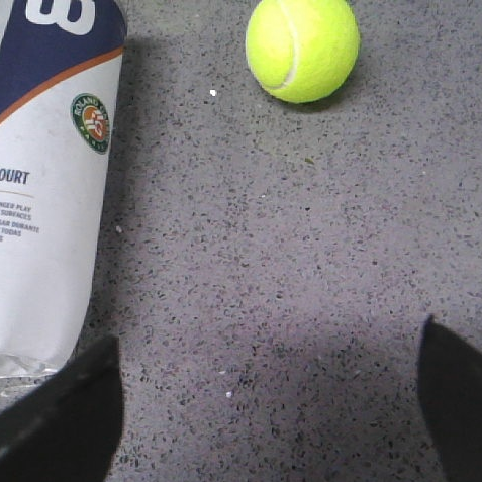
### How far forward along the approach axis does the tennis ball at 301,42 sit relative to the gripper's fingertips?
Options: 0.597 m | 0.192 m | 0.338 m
0.192 m

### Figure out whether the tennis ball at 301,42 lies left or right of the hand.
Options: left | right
right

